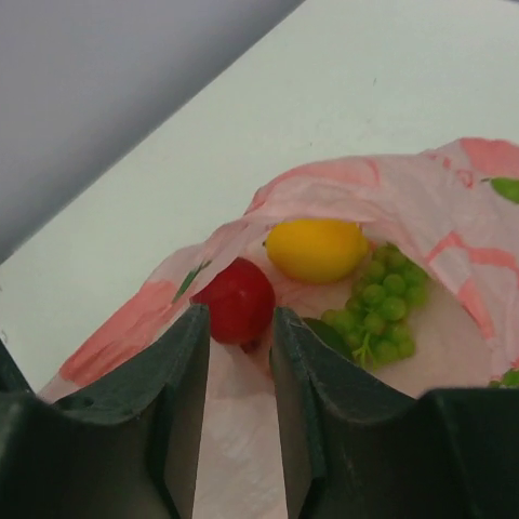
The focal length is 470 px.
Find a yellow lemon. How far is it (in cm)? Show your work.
Pixel: (317, 248)
Edges: (267, 251), (368, 251)
Size in the image = 368 − 267 = 101 px
Actual size ≈ 9.0 cm
Depth = focal length × actual size ÷ size in the image = 470 × 9.0 ÷ 101 = 41.9 cm
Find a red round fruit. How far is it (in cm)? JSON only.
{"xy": [237, 296], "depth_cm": 38.1}
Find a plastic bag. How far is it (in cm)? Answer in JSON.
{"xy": [502, 215], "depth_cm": 24.4}
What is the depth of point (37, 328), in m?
0.508
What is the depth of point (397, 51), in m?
0.573
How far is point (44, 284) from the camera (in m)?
0.536
